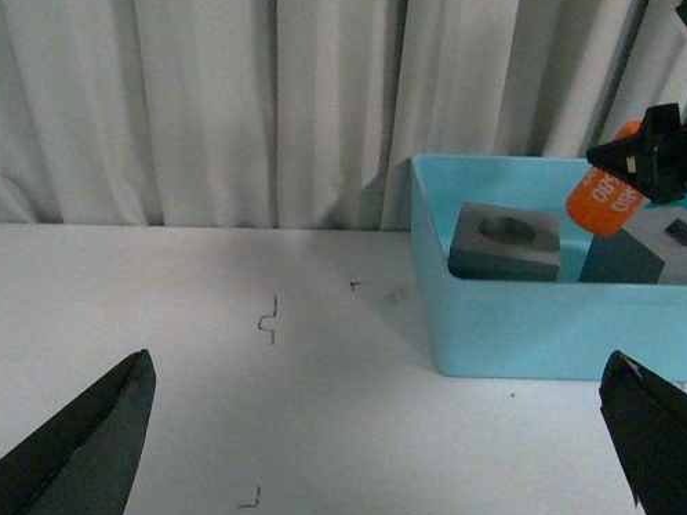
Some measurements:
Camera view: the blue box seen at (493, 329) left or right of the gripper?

Looks like right.

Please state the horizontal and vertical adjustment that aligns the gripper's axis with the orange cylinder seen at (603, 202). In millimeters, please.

Shift 201 millimeters to the right and 106 millimeters down.

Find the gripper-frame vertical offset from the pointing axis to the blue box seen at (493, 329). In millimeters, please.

The up/down offset of the blue box seen at (493, 329) from the tool axis, in gripper coordinates, is 199 millimeters down.

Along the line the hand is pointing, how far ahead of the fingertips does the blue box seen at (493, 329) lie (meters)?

Something like 0.253 meters.

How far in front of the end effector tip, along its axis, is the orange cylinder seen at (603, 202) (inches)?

11.2 inches.

